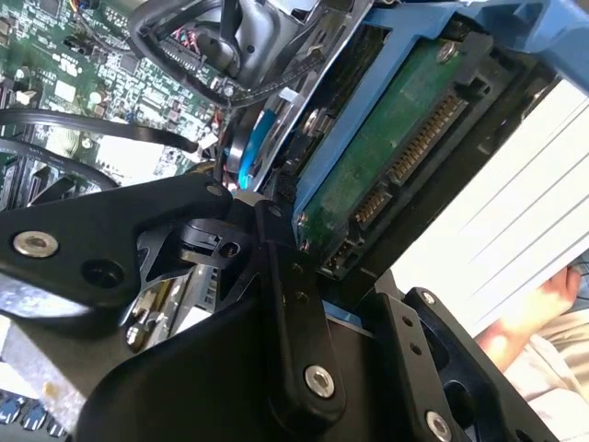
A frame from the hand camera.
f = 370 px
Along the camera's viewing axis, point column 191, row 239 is 10.2 cm out.
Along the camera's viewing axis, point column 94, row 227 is 7.3 cm out.
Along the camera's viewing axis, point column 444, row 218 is 36.6 cm out.
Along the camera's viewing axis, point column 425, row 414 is 6.8 cm out.
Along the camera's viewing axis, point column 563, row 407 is 49.1 cm out.
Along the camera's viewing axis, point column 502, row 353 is 55.7 cm out.
